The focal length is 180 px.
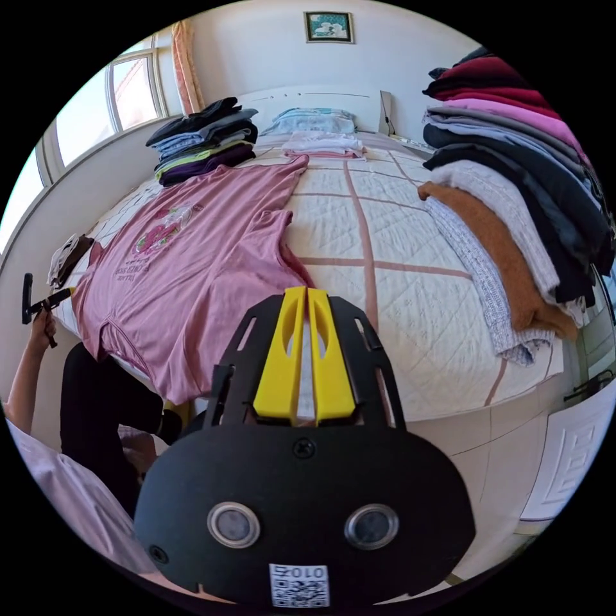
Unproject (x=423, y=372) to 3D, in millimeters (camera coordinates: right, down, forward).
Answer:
(110, 54, 145)

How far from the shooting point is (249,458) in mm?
41

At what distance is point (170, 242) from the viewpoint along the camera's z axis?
0.772ft

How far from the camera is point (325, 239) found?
0.217 metres

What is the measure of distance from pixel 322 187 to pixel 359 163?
247mm

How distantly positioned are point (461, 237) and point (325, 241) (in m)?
0.201

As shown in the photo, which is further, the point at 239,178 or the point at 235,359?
the point at 239,178

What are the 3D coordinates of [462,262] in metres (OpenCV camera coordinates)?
(0.217, -0.074, 0.191)

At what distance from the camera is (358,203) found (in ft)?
0.894

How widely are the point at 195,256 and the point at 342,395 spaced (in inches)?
9.74

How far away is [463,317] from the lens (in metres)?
0.154

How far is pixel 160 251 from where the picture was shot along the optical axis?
228 millimetres

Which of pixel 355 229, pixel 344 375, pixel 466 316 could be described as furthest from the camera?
pixel 355 229

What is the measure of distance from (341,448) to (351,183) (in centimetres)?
43.5

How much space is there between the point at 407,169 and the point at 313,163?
31.4 cm

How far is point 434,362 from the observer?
14.4 cm

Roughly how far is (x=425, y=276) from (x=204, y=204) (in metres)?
0.420

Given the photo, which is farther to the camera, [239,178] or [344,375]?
[239,178]

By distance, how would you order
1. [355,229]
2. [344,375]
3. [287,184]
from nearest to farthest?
1. [344,375]
2. [355,229]
3. [287,184]

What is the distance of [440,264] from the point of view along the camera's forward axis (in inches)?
7.52

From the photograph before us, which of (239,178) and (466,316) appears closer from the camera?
(466,316)

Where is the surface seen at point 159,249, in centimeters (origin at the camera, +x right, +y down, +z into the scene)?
(-25.7, -11.3, 23.3)

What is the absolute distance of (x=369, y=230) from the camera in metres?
0.226
